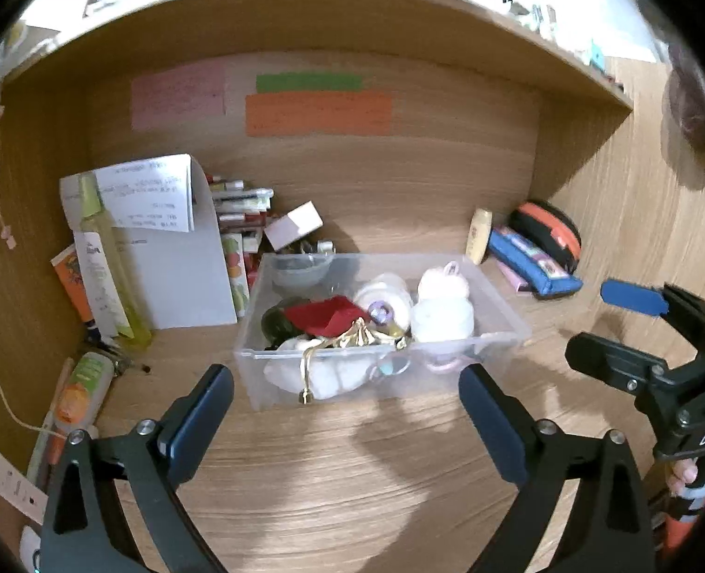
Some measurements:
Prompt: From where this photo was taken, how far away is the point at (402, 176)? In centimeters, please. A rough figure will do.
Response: 42 centimeters

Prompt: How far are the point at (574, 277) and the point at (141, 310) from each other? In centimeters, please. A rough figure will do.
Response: 66 centimeters

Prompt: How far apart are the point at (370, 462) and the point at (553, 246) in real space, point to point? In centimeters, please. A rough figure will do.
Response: 42 centimeters

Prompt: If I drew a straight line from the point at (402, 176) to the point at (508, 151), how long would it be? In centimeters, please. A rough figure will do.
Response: 23 centimeters

